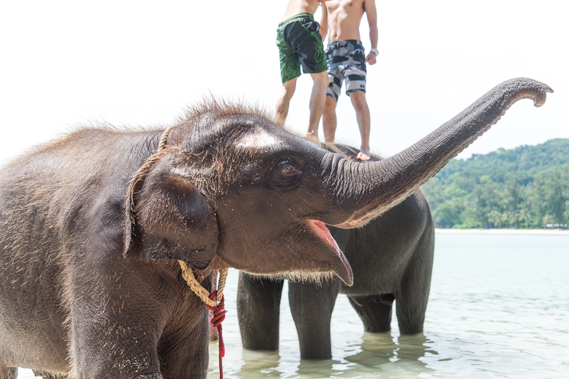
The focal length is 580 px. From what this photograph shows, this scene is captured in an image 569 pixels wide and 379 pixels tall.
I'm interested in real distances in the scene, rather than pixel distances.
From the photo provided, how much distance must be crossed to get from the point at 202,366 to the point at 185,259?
864 millimetres

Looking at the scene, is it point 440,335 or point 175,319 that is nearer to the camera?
point 175,319

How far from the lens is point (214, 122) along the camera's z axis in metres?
2.69

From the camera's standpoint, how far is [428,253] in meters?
6.89

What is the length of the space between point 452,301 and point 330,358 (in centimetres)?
770

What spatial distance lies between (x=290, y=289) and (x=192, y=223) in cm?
329

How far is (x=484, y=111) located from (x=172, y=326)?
1.78 metres

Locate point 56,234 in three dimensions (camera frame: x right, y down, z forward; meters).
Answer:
(-1.10, 0.22, 2.79)

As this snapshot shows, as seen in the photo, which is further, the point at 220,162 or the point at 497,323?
the point at 497,323

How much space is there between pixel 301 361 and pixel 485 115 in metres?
3.92

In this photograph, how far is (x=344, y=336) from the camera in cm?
787

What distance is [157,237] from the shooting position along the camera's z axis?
2.48 m

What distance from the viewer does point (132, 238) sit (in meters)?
2.51

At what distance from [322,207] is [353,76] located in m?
4.72

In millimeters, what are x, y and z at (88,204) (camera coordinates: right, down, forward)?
(-910, 70, 2680)

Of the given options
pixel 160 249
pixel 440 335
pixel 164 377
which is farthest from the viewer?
pixel 440 335

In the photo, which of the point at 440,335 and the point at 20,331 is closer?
the point at 20,331

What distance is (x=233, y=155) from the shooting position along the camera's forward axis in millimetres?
2557

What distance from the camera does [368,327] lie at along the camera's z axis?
7.74 m

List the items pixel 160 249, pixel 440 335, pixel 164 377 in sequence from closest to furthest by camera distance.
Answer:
pixel 160 249, pixel 164 377, pixel 440 335

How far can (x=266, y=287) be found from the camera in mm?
5965

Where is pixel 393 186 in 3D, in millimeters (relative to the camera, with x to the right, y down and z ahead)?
(442, -12, 2334)

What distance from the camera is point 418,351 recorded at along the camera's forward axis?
6441 millimetres
